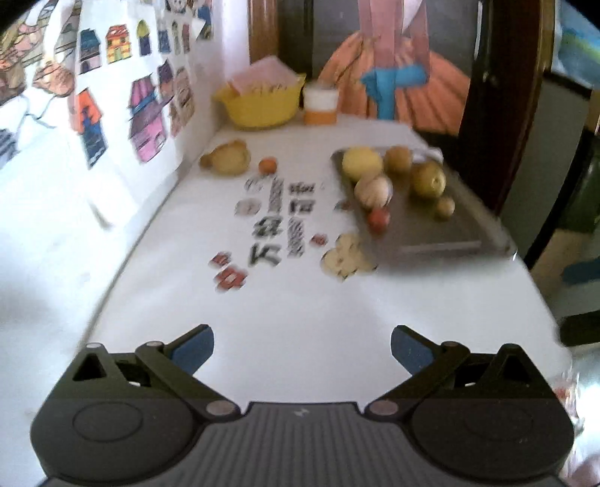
Can you see whether the small orange at (267, 165) or the small red fruit at (379, 220) is farther from the camera? small orange
Can you see whether the yellow lemon at (362, 162) or the metal tray at (443, 239) is farther from the camera? yellow lemon
Can you see whether the point at (314, 85) or the green-yellow pear at (428, 179) is farther from the camera? point at (314, 85)
Can you see whether the point at (273, 265) or the pale striped round fruit at (373, 191) is farther from the camera? pale striped round fruit at (373, 191)
Can you see whether the small brown fruit at (445, 206) or the yellow bowl at (263, 104) is farther from the camera? yellow bowl
Please report the distance between the lens and the point at (206, 120). Report lengths in centimeters. Round it. Number only. 51
Distance between the small brown fruit at (445, 206) and the small red fruit at (379, 220) please
Report lengths in centimeters. Round it. Number only. 10
What's the depth of the point at (87, 165) in this frame in centimeters? Round it. Number only. 20
